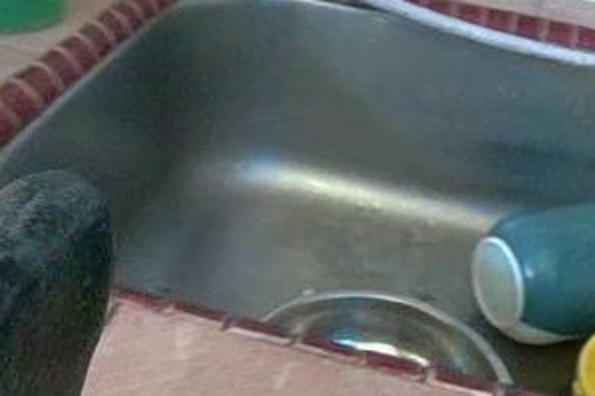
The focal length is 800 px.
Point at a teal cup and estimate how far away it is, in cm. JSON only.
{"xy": [554, 271], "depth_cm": 44.7}
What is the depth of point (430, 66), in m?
0.521
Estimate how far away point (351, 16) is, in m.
0.518
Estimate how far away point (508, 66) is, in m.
0.509
